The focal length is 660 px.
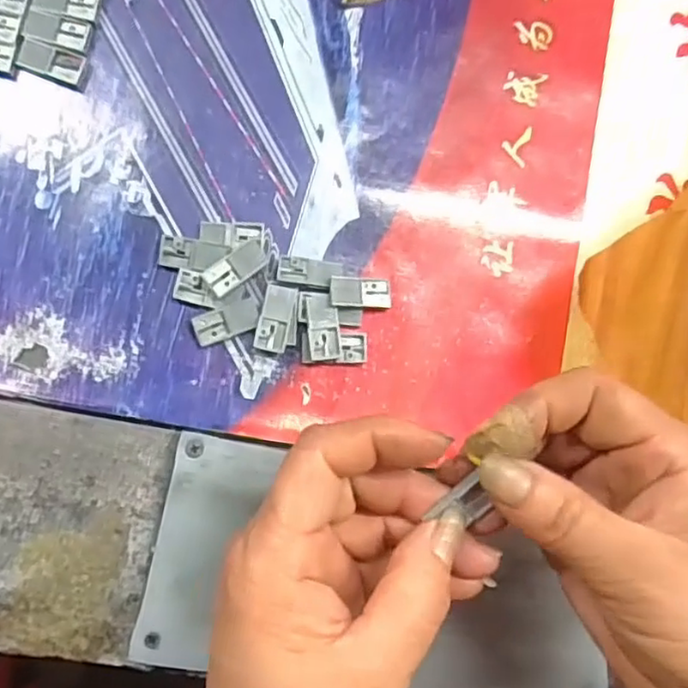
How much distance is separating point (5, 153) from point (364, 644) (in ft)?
0.801

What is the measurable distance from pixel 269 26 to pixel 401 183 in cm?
9.3

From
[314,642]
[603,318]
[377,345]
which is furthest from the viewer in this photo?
[377,345]

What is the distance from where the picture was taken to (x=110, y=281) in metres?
0.285

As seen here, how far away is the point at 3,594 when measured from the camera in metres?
0.272

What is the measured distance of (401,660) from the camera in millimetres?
193

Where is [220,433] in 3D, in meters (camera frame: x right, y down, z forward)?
(-0.052, 0.038, 0.281)

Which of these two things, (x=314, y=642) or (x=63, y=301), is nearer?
(x=314, y=642)

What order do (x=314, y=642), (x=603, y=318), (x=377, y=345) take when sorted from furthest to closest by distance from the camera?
1. (x=377, y=345)
2. (x=603, y=318)
3. (x=314, y=642)

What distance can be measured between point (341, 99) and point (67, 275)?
0.144 meters

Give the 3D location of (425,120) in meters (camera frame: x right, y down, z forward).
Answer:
(0.038, -0.103, 0.307)

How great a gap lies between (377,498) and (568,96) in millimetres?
216

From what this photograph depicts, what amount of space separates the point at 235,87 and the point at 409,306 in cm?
12.6

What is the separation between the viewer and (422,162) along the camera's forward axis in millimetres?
306

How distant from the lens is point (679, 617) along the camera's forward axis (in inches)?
7.51

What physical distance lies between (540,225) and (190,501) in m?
0.199

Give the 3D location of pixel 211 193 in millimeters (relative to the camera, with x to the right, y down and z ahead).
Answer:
(-59, -66, 293)

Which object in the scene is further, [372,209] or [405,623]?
[372,209]

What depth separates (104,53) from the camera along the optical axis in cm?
29.3

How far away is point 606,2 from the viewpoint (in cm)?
32.3

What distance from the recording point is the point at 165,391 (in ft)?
0.925

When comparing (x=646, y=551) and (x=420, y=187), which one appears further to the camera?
(x=420, y=187)

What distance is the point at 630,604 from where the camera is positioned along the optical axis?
19.6cm
